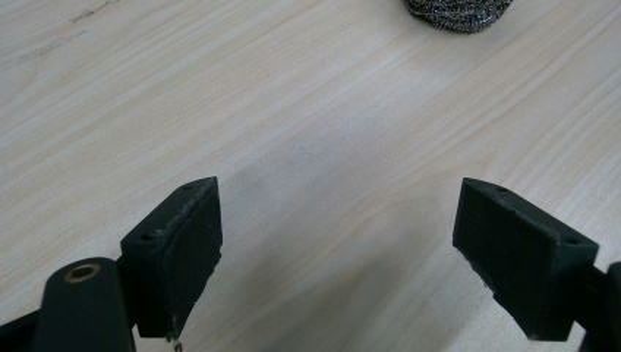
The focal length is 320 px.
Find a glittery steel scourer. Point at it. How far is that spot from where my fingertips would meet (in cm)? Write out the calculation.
Where the fingertips would meet: at (337, 197), depth ≈ 11.4 cm
Glittery steel scourer: at (453, 15), depth ≈ 15.6 cm
Forward = object depth - fingertip depth = 15.6 - 11.4 = 4.2 cm
Right of the fingertips ≈ 6.1 cm
Down from the fingertips ≈ -8.7 cm
Total distance = √(forward² + right² + down²) = √(4.2² + 6.1² + (-8.7)²) = 11.4 cm
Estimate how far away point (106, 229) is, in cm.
13.1
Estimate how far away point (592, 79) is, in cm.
15.4
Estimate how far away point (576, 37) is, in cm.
16.4
